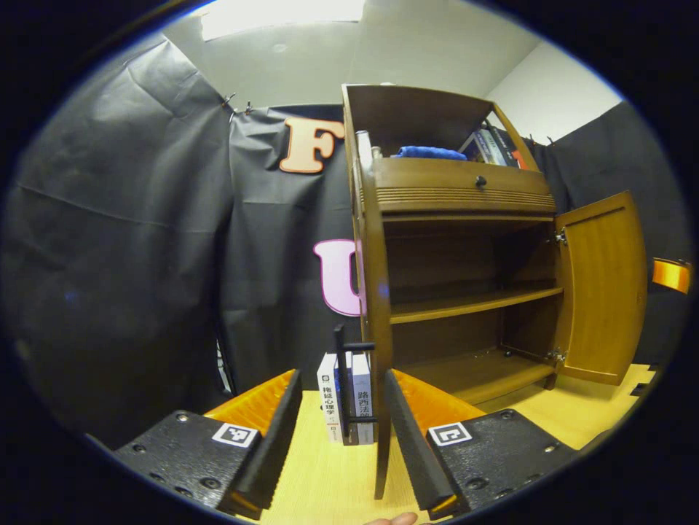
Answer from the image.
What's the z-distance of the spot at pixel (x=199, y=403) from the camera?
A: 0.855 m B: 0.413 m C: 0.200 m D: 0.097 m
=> B
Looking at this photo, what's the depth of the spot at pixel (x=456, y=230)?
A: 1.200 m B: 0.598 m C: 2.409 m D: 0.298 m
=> B
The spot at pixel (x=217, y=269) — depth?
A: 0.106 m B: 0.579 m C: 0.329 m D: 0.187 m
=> B
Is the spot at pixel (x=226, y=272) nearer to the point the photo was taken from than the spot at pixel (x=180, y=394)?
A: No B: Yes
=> A
